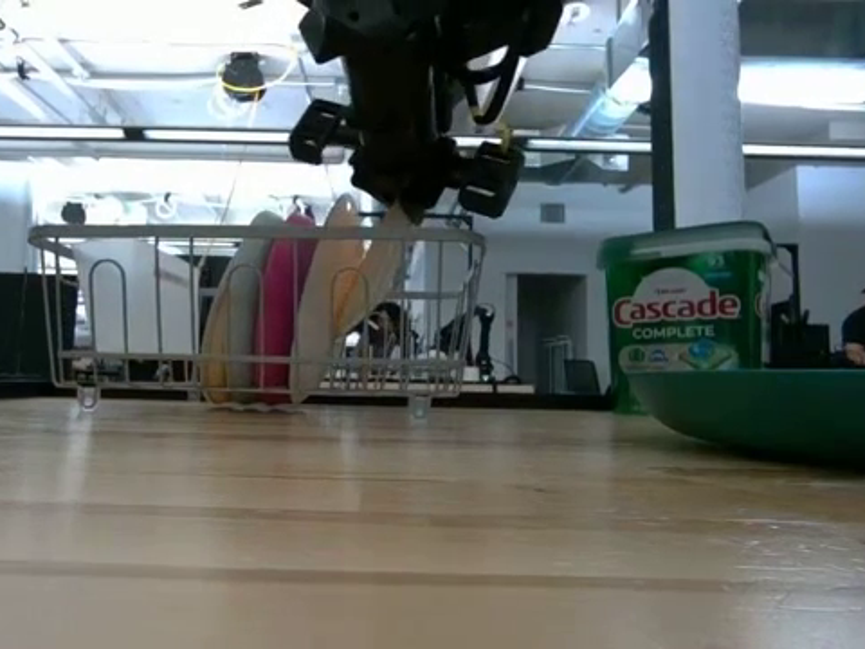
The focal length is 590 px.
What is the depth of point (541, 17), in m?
0.359
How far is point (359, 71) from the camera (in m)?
0.357
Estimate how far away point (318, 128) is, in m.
0.461
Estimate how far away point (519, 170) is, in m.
0.417
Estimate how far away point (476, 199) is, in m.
0.416
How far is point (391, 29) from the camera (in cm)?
33.6
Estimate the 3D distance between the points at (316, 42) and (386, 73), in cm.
4.5
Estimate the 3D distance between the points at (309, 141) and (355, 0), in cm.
13.5
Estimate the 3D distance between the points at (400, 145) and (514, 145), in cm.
8.3
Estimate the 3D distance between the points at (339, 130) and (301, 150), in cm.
3.4
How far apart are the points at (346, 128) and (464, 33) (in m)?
0.130
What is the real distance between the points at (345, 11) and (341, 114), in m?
0.127
